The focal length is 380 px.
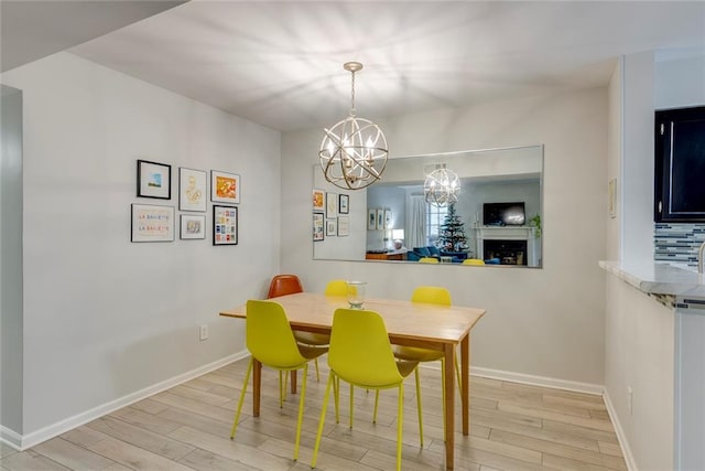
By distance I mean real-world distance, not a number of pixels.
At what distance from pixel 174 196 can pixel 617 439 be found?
368cm

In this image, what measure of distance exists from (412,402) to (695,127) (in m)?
2.66

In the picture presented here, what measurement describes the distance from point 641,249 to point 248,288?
3.43m

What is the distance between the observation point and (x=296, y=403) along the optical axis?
2.96 meters

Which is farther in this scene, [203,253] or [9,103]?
[203,253]

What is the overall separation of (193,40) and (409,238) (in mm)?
2466

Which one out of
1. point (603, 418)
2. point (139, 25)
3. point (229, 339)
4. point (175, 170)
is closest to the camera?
point (139, 25)

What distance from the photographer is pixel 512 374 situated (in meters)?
3.42

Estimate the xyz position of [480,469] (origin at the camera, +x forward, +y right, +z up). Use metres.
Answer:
(2.13, 0.71, -1.29)

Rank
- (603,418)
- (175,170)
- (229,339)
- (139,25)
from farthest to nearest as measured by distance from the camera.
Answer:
1. (229,339)
2. (175,170)
3. (603,418)
4. (139,25)

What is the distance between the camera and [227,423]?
263cm

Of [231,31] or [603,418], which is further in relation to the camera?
[603,418]

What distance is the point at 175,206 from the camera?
10.8 feet

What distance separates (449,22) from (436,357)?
2.00 meters

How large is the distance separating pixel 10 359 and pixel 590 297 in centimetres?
417

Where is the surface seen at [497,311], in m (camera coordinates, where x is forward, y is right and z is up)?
(3.49, 1.31, -0.69)

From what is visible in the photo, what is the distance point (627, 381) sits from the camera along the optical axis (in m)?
2.26

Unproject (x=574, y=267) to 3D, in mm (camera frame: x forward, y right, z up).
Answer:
(3217, 1855, -267)

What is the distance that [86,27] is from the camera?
4.75 feet

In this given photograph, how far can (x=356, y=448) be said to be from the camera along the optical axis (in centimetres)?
232

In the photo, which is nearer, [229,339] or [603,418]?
[603,418]

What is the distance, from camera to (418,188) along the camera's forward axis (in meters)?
3.79

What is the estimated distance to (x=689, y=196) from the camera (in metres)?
2.44
